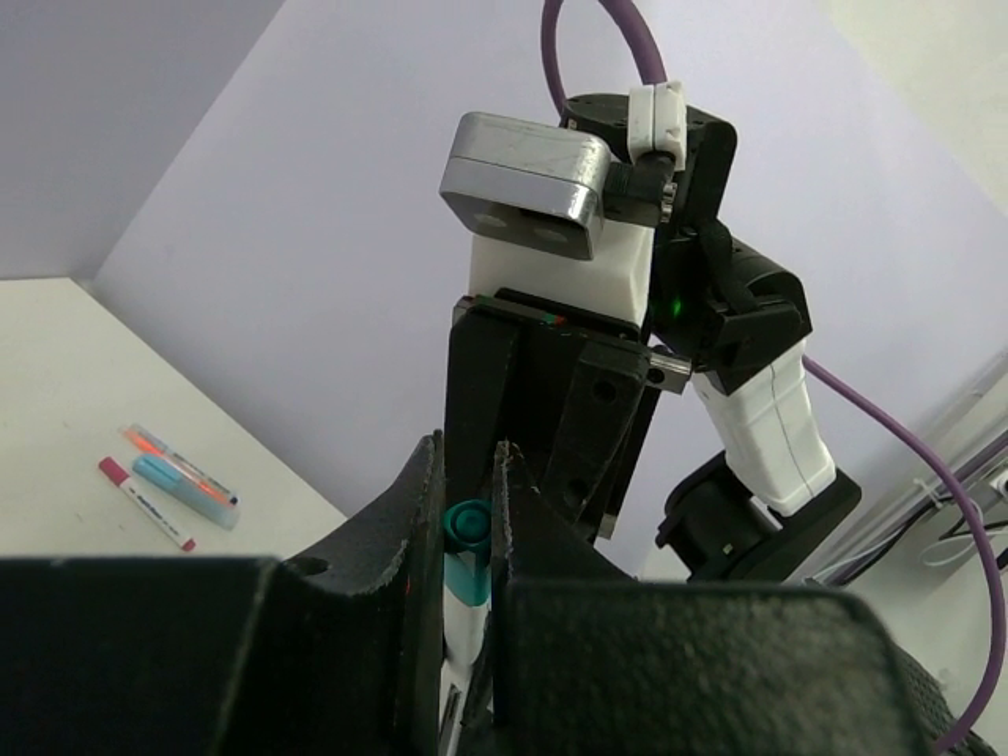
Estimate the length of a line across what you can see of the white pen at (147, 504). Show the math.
True size ≈ 12.4 cm
Edge pixels: (102, 459), (191, 548)
Size in the image = √((191 - 102)² + (548 - 459)²) = 126 px
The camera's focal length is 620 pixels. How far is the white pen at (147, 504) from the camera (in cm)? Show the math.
Distance = focal length × true size / size in the image = 620 × 12.4 / 126 = 61.0 cm
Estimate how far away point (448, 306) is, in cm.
81.4
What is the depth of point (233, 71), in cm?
77.3
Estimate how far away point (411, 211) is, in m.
0.793
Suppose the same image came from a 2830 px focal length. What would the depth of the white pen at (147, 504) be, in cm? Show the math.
Distance = focal length × true size / size in the image = 2830 × 12.4 / 126 = 278.5 cm
